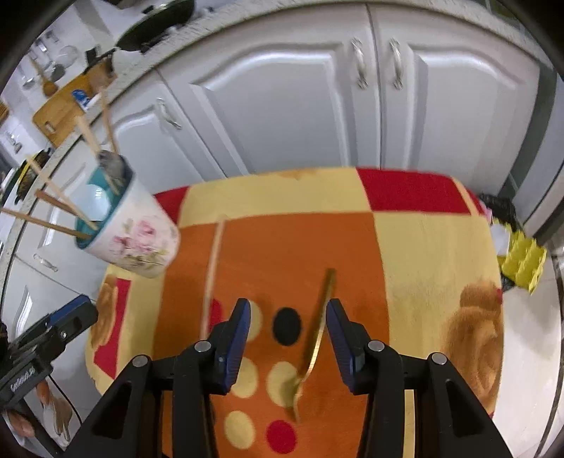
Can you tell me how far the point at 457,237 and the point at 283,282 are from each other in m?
0.187

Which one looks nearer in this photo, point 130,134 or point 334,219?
point 334,219

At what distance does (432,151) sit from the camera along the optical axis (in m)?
0.406

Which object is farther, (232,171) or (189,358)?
(232,171)

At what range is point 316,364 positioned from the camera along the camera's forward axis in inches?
6.36

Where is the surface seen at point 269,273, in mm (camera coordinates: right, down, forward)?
(-15, 23, 215)

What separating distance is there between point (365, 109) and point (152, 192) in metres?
0.788

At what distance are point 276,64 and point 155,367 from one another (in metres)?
0.465

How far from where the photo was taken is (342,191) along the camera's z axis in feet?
0.773

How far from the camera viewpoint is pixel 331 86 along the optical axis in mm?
331

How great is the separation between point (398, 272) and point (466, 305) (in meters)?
0.078

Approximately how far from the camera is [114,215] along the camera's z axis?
0.168 m

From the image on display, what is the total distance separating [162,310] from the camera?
23.2cm

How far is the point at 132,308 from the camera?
24.9cm

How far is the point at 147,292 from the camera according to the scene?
0.831 feet

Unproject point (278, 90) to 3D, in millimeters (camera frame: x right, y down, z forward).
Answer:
(-12, -326, 355)

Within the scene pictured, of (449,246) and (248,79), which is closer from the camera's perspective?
(449,246)
